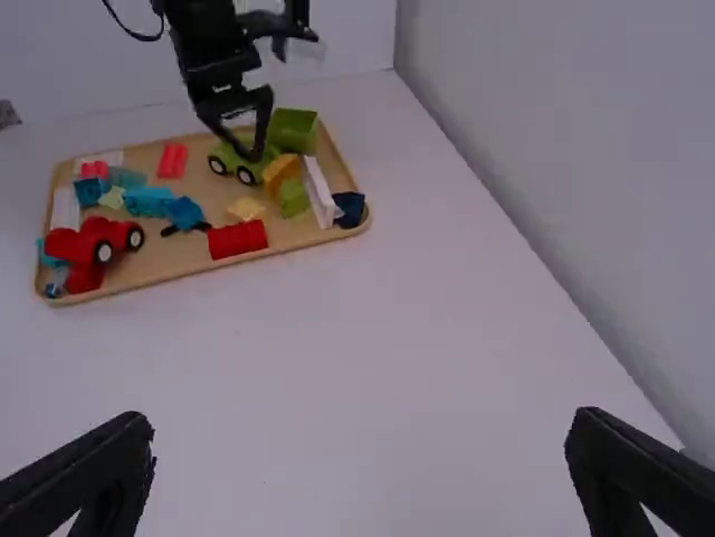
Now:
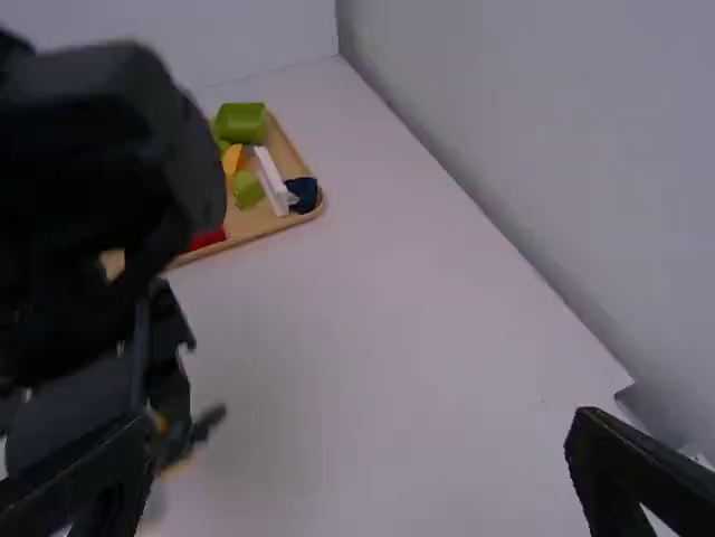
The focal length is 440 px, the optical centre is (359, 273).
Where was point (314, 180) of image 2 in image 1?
[362, 196]
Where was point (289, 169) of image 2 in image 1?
[337, 182]
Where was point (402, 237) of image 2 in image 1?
[446, 264]
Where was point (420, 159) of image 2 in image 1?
[469, 184]
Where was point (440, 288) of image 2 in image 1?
[482, 321]
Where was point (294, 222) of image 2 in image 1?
[337, 236]
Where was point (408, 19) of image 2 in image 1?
[472, 41]
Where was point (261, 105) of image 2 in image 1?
[314, 114]
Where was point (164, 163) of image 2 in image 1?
moved
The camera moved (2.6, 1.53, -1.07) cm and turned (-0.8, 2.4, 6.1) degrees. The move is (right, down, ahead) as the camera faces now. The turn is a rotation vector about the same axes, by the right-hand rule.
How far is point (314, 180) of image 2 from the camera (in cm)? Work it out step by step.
Match in image 1: (362, 196)
Lens distortion: small
Without the rotation = (362, 196) rotated by (0.8, -2.4, -6.1) degrees = (335, 191)
Disparity in x = 335 − 314 = 21 px
Pixels from centre = 335 − 359 = -24 px
Depth = (focal length × move right − pixels from centre × move ahead) ÷ disparity = (440 × 2.6 − (-24) × (-1.07)) ÷ 21 = (1144 − 25.68) ÷ 21 = 1118.32 ÷ 21 = 53.3 cm
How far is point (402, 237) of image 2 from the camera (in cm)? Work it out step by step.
Match in image 1: (446, 264)
Lens distortion: small
Without the rotation = (446, 264) rotated by (0.8, -2.4, -6.1) degrees = (425, 250)
Disparity in x = 425 − 402 = 23 px
Pixels from centre = 425 − 359 = 66 px
Depth = (focal length × move right − pixels from centre × move ahead) ÷ disparity = (440 × 2.6 − 66 × (-1.07)) ÷ 23 = (1144 − (-70.62)) ÷ 23 = 1214.62 ÷ 23 = 52.8 cm
